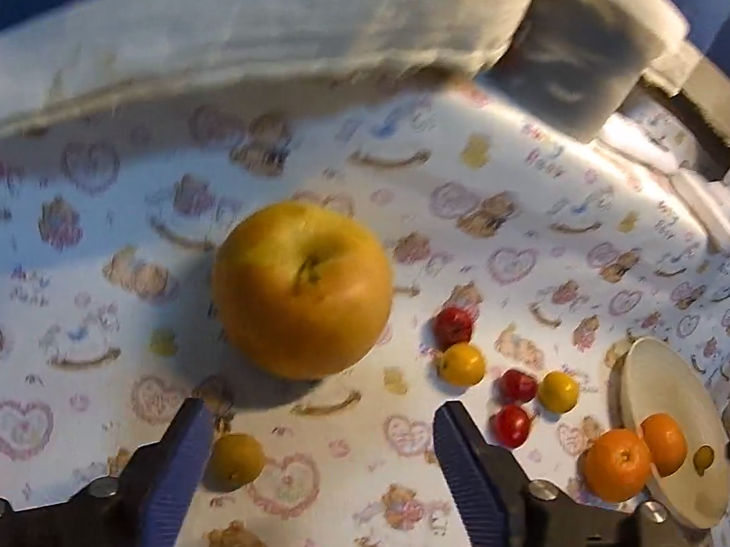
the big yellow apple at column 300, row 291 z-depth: 16.2 cm
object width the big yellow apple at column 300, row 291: 7.9 cm
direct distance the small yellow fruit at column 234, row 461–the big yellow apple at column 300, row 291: 7.6 cm
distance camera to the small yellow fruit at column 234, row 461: 16.1 cm
